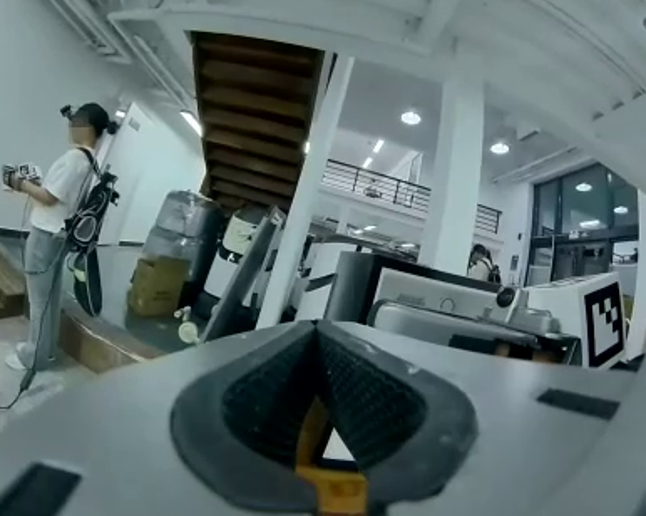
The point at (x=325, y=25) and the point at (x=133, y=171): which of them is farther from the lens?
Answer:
the point at (x=133, y=171)
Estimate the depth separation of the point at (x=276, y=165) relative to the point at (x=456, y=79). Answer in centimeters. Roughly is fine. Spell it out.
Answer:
one hundred forty-nine centimetres
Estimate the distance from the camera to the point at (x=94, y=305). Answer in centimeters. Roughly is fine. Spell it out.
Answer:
one hundred twenty-five centimetres
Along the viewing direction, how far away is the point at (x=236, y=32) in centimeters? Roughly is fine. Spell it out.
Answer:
one hundred forty-five centimetres
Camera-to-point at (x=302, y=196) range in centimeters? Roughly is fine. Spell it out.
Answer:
one hundred sixty-two centimetres
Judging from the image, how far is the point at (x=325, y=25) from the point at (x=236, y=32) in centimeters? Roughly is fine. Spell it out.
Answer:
seventy-seven centimetres
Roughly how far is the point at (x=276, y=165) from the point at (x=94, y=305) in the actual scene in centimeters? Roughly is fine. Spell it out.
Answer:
two hundred thirty-seven centimetres
